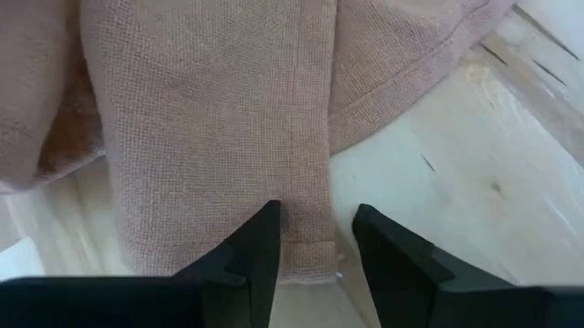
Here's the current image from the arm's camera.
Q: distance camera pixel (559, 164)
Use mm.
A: 107 mm
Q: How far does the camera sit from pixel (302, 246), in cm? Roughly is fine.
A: 11 cm
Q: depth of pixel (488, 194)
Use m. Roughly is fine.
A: 0.11 m
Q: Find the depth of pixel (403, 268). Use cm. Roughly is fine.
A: 7 cm
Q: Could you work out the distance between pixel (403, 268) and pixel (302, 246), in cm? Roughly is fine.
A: 4 cm
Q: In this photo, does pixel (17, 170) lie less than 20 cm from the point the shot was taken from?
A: yes
